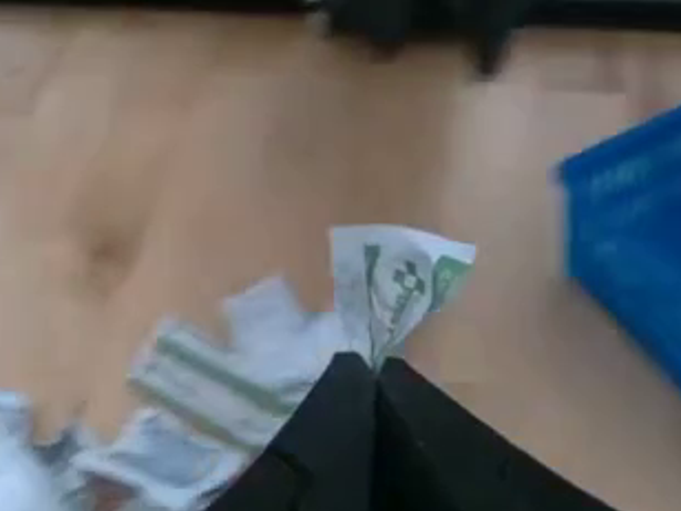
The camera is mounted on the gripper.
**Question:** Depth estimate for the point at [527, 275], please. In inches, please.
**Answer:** 12.9 in

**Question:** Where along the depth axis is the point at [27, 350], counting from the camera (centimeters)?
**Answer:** 30.5 cm

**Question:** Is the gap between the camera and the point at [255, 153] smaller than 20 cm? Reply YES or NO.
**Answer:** NO

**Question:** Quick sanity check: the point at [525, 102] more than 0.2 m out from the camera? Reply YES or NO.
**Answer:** YES

